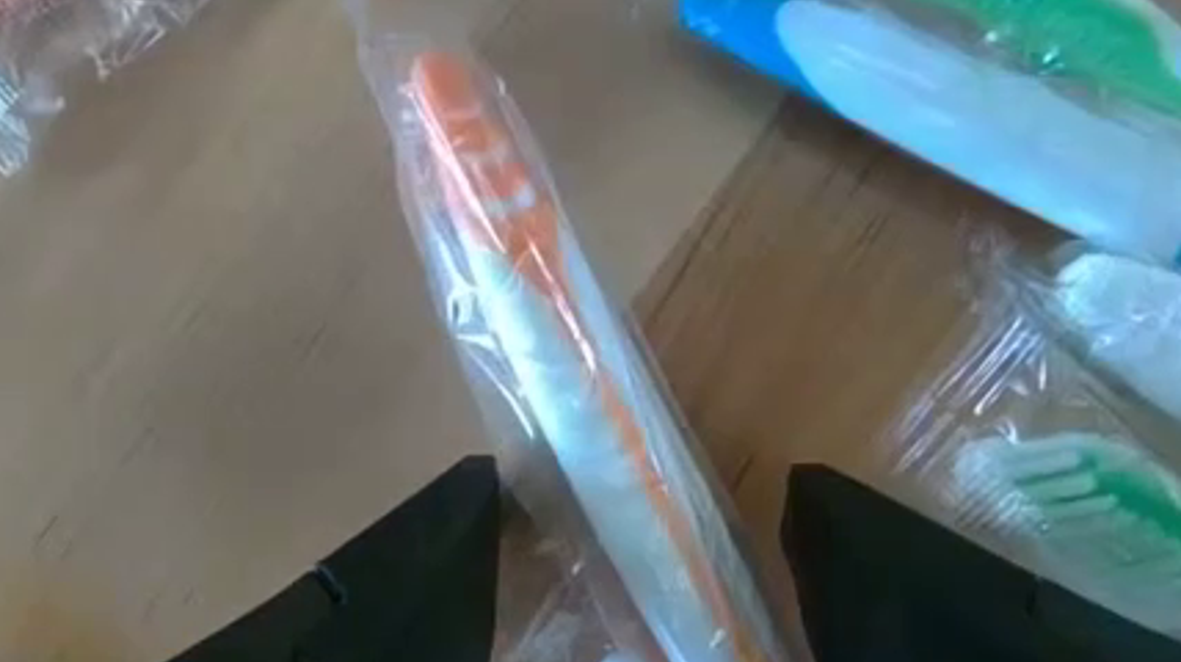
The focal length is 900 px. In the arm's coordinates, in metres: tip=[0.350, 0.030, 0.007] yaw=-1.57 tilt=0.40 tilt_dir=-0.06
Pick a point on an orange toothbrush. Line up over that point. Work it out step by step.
Orange toothbrush: at (600, 450)
Going straight down, the gripper lands at: (645, 513)
Gap right in the picture ~ -0.007 m
Gap up in the picture ~ 0.008 m
Picture right, in the arm's axes = (cos(yaw), sin(yaw)) = (cos(-1.57), sin(-1.57)) = (0.001, -1.000)
Picture up, in the arm's axes = (-sin(yaw), cos(yaw)) = (1.000, 0.001)
Move = gap right * picture right + gap up * picture up = -0.007 * (0.001, -1.000) + 0.008 * (1.000, 0.001) = (0.008, 0.007) m
Goal = tip + move = (0.350, 0.030) + (0.008, 0.007) = (0.358, 0.037) m
Length of the move = sqrt(0.008**2 + 0.007**2) = 0.011 m
Lined up already (within 0.02 m)? 0.011 < 0.02, so yes
